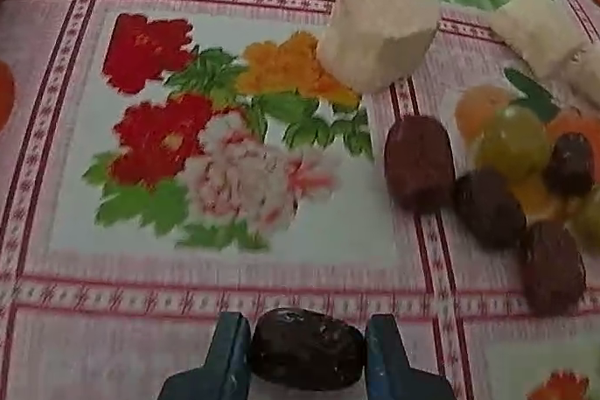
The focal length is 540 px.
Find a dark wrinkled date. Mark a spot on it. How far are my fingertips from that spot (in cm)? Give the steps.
Where the fingertips would meet: pixel (306, 330), depth ≈ 13.1 cm
Dark wrinkled date: pixel (301, 349), depth ≈ 11.2 cm
Ahead = object depth - fingertip depth = 11.2 - 13.1 = -1.9 cm
Right of the fingertips ≈ -0.1 cm
Down from the fingertips ≈ -0.1 cm
Distance = √(ahead² + right² + down²) = √((-1.9)² + (-0.1)² + (-0.1)²) = 1.9 cm
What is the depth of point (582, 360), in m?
0.15
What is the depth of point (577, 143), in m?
0.18
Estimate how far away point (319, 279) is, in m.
0.14
